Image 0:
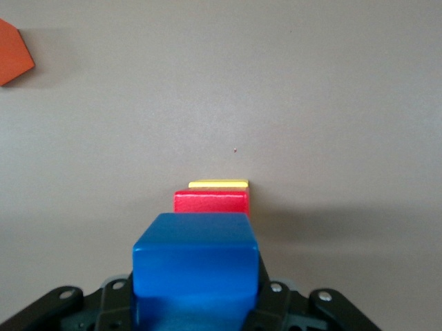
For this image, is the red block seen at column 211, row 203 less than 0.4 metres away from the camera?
Yes
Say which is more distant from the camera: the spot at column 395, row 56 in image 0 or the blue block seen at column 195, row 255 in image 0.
The spot at column 395, row 56 in image 0
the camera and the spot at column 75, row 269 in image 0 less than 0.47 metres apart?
Yes
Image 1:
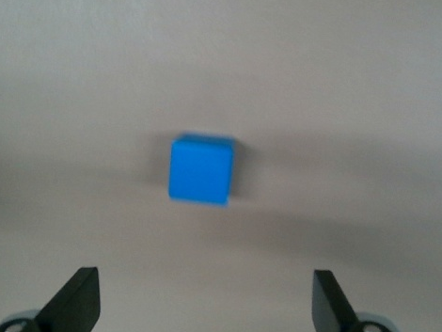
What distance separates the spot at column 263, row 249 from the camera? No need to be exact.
0.37 metres
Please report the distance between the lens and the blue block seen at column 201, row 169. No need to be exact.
0.31 metres
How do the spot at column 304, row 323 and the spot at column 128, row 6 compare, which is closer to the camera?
The spot at column 128, row 6
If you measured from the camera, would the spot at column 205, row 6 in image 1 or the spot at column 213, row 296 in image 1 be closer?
The spot at column 205, row 6 in image 1
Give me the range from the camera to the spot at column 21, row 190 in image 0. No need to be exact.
0.30 metres
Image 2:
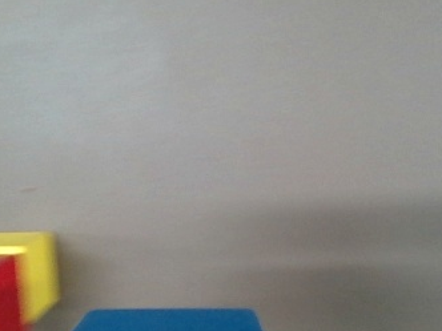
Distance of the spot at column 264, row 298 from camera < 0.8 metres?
Yes
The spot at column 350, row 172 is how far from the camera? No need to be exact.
0.33 metres
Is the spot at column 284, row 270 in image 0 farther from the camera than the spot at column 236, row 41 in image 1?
No
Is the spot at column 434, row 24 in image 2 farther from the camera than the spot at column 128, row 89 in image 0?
Yes
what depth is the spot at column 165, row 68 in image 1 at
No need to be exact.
0.33 metres
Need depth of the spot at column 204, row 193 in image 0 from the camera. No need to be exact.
0.17 metres
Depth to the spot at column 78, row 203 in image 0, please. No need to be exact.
0.29 metres
